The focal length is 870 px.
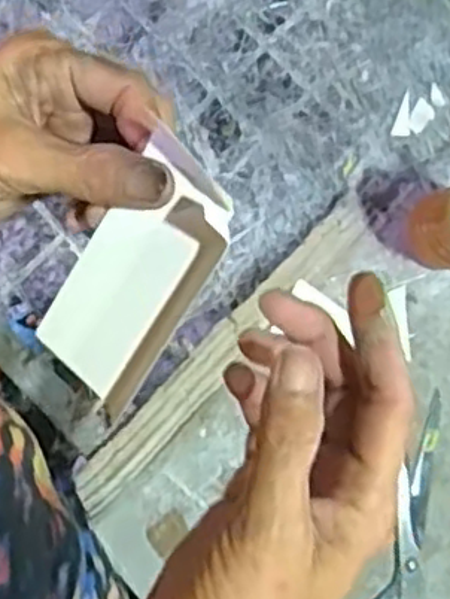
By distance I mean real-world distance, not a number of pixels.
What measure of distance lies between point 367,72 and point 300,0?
7.9cm

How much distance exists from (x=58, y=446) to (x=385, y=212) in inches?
11.98

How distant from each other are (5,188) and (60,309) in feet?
0.18

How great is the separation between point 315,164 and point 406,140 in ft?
0.24

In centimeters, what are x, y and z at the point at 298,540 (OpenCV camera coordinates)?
(2.4, 7.7, 29.6)

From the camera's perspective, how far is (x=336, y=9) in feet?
2.23

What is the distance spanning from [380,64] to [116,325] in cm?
44.3

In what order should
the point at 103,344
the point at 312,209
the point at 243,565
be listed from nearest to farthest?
the point at 243,565
the point at 103,344
the point at 312,209

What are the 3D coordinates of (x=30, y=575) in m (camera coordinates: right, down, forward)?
(-0.083, 0.116, 0.384)

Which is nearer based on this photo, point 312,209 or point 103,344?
point 103,344

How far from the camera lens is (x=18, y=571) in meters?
0.38

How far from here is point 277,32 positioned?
679 mm

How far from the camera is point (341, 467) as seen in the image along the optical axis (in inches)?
12.46

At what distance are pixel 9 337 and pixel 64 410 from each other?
0.07 m

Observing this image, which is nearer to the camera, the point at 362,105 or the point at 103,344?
the point at 103,344

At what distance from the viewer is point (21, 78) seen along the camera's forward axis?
1.004 feet

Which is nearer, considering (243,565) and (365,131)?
(243,565)

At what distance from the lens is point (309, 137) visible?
67.9 cm

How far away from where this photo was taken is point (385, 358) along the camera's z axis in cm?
31.7

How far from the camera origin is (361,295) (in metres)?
0.32

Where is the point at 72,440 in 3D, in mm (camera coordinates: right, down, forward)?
(-112, 101, 649)

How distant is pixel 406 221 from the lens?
662 mm

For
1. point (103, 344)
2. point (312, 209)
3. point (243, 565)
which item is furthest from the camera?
point (312, 209)
